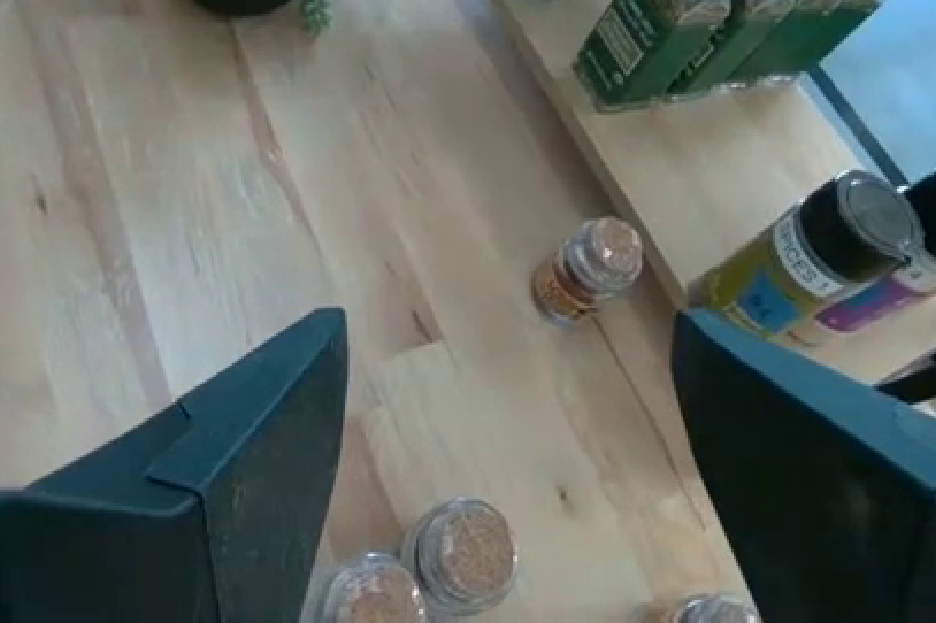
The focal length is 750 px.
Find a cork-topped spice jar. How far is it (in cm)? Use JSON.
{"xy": [371, 573], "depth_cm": 25.3}
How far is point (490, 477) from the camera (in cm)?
34.6
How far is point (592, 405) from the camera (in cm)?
38.2
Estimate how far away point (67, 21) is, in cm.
39.8
